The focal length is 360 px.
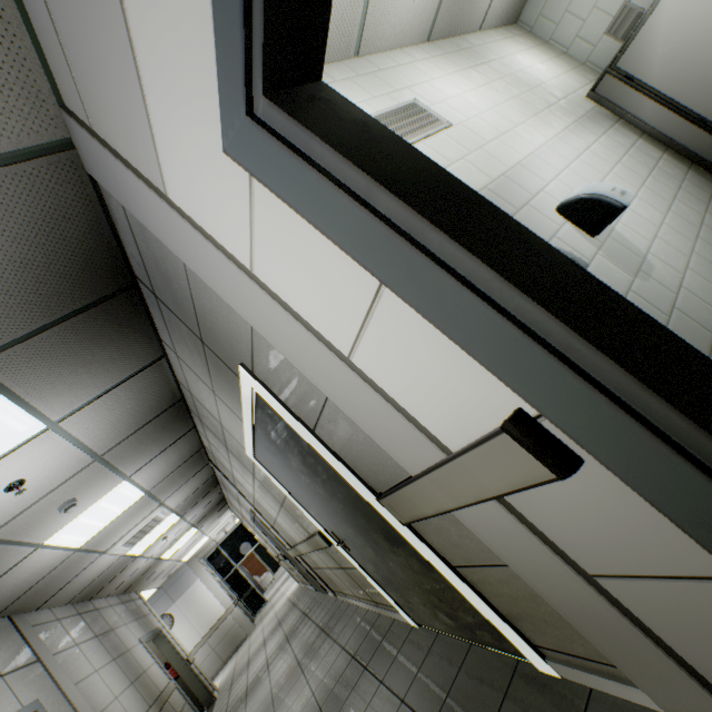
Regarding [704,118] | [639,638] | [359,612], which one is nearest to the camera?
[639,638]

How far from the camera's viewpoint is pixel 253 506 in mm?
6340

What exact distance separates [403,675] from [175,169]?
3.57m

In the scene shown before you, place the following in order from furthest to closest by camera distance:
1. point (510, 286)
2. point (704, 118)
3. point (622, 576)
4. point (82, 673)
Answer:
point (82, 673), point (704, 118), point (622, 576), point (510, 286)

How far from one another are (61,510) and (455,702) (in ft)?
13.2

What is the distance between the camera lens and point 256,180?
1013 millimetres

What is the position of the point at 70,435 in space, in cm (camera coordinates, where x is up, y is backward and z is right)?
(-69, -311, -249)

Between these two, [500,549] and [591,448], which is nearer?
[591,448]

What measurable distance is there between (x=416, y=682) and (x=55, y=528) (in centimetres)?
407

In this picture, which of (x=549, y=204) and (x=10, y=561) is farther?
(x=10, y=561)

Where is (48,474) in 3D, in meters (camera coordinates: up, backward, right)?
(-1.07, -3.21, -2.78)

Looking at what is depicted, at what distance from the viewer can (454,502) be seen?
1.26 m

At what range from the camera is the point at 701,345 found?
188 cm

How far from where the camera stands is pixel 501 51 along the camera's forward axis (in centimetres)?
354

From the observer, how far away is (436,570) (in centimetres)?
192

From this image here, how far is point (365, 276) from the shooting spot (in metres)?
0.95

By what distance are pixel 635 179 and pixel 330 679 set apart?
18.0 feet

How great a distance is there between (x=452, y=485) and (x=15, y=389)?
2.81 meters

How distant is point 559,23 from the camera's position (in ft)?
13.1

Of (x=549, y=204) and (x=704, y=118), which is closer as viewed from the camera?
(x=549, y=204)

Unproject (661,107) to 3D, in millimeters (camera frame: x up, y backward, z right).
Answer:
(2113, -3025, 2595)

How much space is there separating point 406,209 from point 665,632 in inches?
53.2

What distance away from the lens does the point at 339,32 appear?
2383 millimetres
